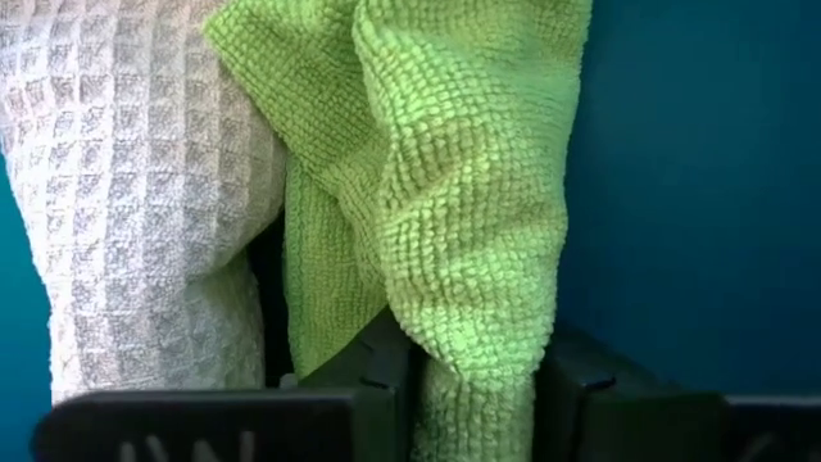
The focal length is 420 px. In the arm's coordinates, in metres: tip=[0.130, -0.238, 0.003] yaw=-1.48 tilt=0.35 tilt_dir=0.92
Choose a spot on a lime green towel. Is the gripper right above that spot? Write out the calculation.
Lime green towel: at (475, 193)
Spot straight below the gripper: (452, 307)
Offset right in the picture ≈ 0.010 m
Offset up in the picture ≈ 0.030 m
Picture right, in the arm's axes = (cos(yaw), sin(yaw)) = (cos(-1.48), sin(-1.48)) = (0.091, -0.996)
Picture up, in the arm's axes = (-sin(yaw), cos(yaw)) = (0.996, 0.091)
Move = offset right · picture right + offset up · picture up = 0.010 · (0.091, -0.996) + 0.030 · (0.996, 0.091) = (0.031, -0.007) m
Target = tip + move = (0.130, -0.238) + (0.031, -0.007) = (0.161, -0.245) m
Distance to move = √(0.031² + (-0.007)²) = 0.032 m
Lined up (within 0.02 m)? 0.032 ≥ 0.02, so no
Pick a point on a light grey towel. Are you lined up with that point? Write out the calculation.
Light grey towel: at (128, 193)
Spot straight below the gripper: (452, 307)
Offset right in the picture ≈ -0.070 m
Offset up in the picture ≈ 0.030 m
Picture right, in the arm's axes = (cos(yaw), sin(yaw)) = (cos(-1.48), sin(-1.48)) = (0.091, -0.996)
Picture up, in the arm's axes = (-sin(yaw), cos(yaw)) = (0.996, 0.091)
Move = offset right · picture right + offset up · picture up = -0.070 · (0.091, -0.996) + 0.030 · (0.996, 0.091) = (0.024, 0.072) m
Target = tip + move = (0.130, -0.238) + (0.024, 0.072) = (0.154, -0.166) m
Distance to move = √(0.024² + 0.072²) = 0.076 m
Lined up (within 0.02 m)? 0.076 ≥ 0.02, so no
